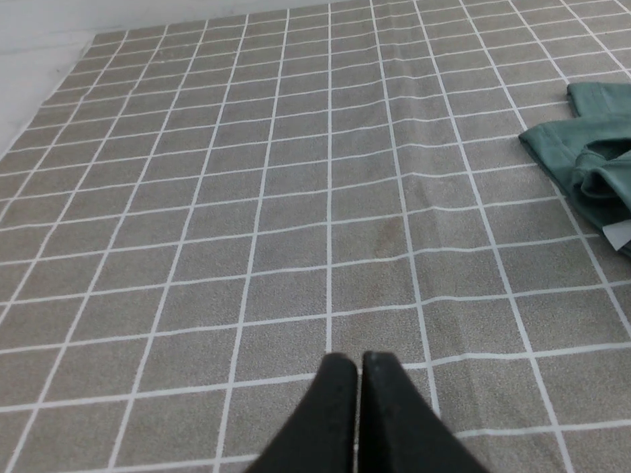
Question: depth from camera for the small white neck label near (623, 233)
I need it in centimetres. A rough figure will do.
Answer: 30 centimetres

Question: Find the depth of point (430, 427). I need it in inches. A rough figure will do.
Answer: 3 inches

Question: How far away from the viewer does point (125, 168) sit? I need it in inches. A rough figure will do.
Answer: 19 inches

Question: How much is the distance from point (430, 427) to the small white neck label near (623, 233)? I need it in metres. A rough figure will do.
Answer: 0.26 metres

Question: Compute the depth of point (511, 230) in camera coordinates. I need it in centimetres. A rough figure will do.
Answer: 35 centimetres

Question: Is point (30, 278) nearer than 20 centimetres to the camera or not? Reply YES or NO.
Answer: NO

